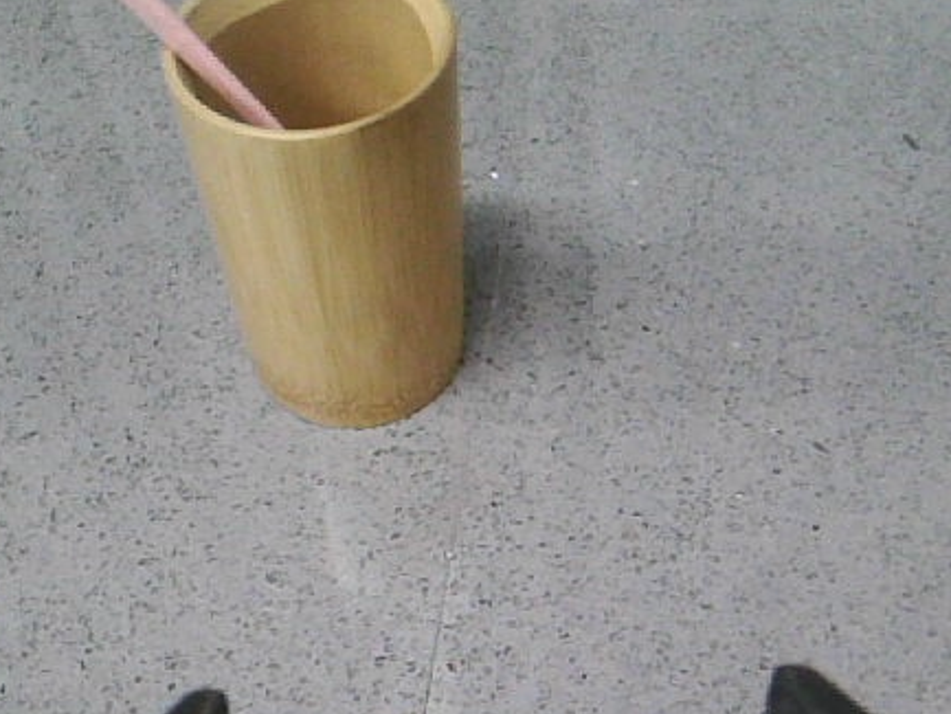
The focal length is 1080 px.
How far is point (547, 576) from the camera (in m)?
0.351
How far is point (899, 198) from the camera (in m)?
0.451
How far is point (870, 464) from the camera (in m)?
0.377
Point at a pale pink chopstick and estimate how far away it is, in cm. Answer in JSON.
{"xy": [218, 71], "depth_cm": 29.8}
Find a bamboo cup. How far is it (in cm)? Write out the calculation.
Position in the image: (334, 209)
Endpoints: (202, 197), (459, 190)
Size in pixels = sqrt((459 - 202)**2 + (197 - 190)**2) = 257 px
Actual size ~ 7.5 cm
Depth = focal length * actual size / size in pixels = 1080 * 7.5 / 257 = 31.5 cm
